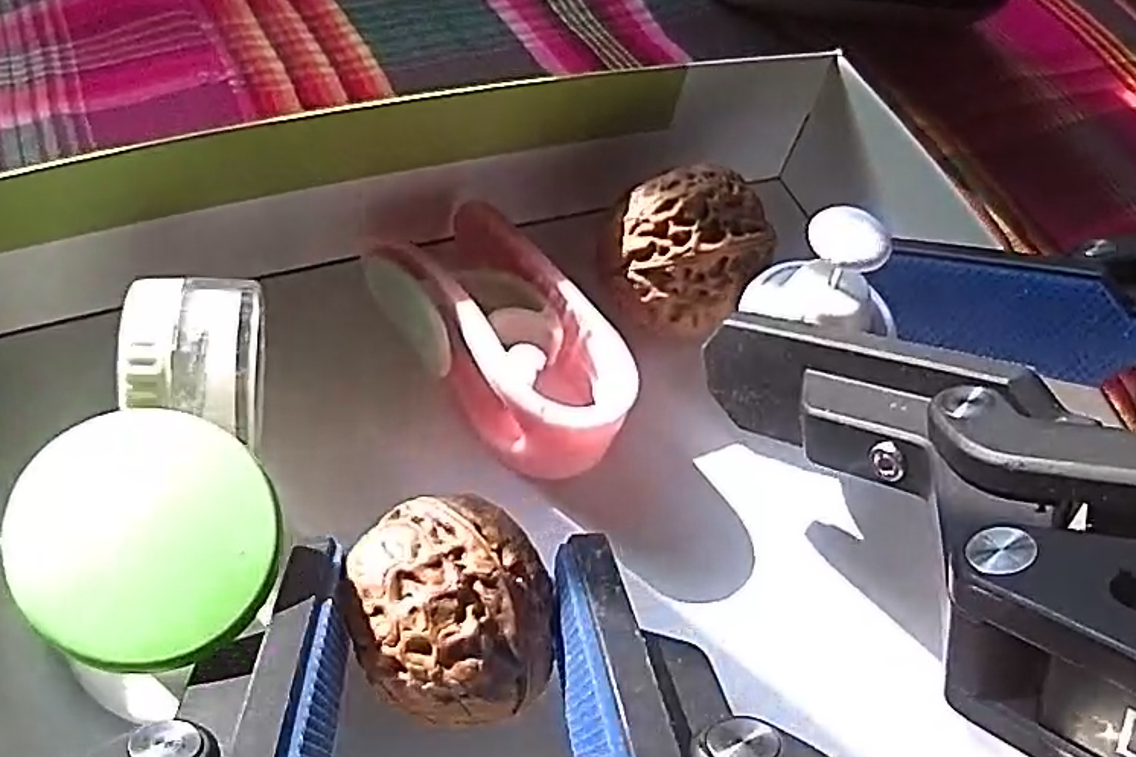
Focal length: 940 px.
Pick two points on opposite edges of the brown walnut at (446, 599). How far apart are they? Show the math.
Physical span ≈ 2.9 cm
Edges: (443, 497), (451, 727)
Span in pixels = √((451 - 443)² + (727 - 497)²) = 230 px
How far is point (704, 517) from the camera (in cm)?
14.6
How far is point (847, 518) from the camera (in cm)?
14.8
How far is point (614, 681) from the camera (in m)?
0.088
